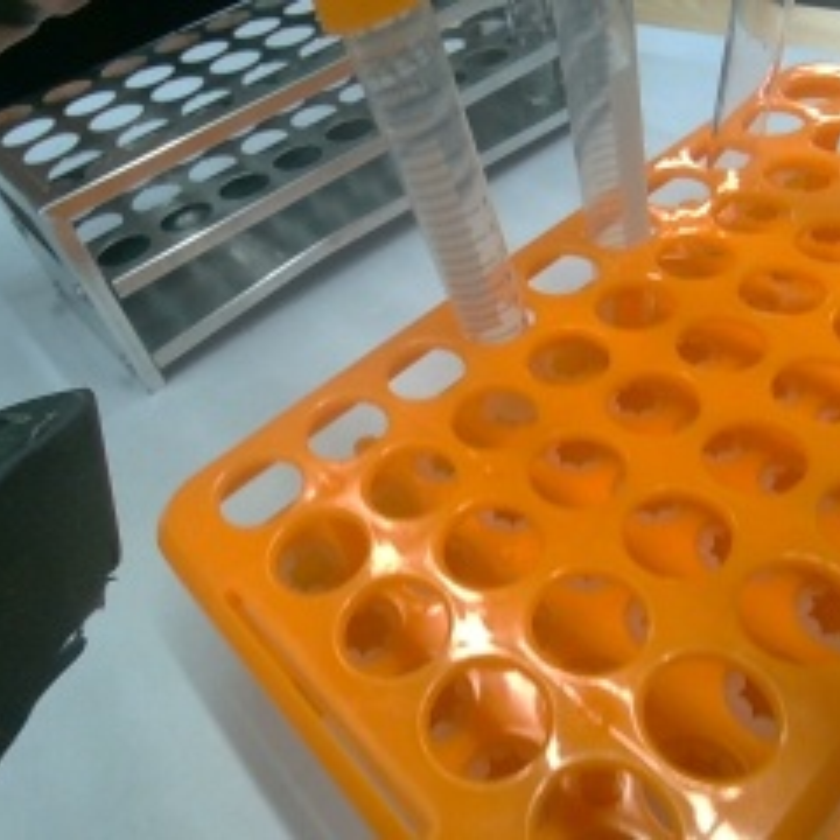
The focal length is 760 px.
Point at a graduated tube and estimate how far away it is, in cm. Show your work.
Pixel: (596, 110)
Endpoints: (573, 126), (639, 119)
Size in pixels = sqrt((639 - 573)^2 + (126 - 119)^2) = 66 px
Physical size: about 1.5 cm
Distance = focal length * physical size / size in pixels = 760 * 1.5 / 66 = 17.3 cm
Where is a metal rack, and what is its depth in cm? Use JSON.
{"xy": [197, 204], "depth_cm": 26.0}
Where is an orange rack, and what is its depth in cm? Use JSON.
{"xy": [526, 575], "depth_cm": 12.8}
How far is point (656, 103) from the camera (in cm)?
34.3
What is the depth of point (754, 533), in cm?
12.6
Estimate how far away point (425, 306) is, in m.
0.269
